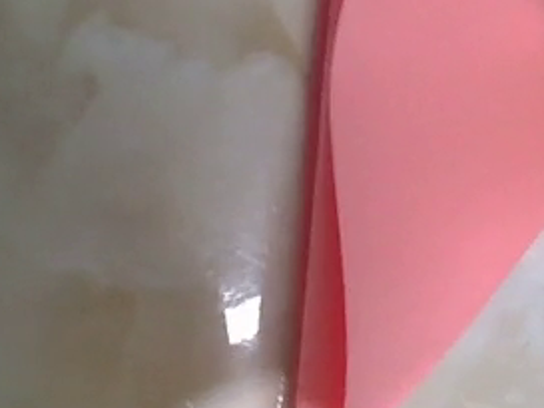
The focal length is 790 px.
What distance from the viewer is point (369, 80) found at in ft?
0.334

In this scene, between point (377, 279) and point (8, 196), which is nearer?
point (8, 196)

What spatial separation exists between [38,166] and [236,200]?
0.078 ft

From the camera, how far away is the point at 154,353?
0.100m

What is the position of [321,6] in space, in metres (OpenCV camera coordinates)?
(0.006, -0.024, 0.096)

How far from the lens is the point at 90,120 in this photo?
3.46 inches

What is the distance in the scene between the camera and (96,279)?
0.094 meters

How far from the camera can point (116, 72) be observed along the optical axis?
0.088m

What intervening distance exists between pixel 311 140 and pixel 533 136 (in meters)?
0.039

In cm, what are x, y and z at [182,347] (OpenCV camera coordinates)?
(-1.1, 1.8, 10.2)

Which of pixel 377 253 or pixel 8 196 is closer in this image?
pixel 8 196

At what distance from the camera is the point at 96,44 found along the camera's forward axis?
0.086 meters

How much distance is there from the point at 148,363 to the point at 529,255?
0.210ft

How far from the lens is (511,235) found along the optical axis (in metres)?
0.122

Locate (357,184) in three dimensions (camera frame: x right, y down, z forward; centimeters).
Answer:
(1.2, -0.3, 10.6)

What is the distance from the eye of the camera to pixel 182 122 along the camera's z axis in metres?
0.093

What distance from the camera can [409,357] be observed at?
0.120m

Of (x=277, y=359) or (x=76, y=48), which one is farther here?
(x=277, y=359)

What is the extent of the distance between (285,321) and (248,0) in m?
0.043
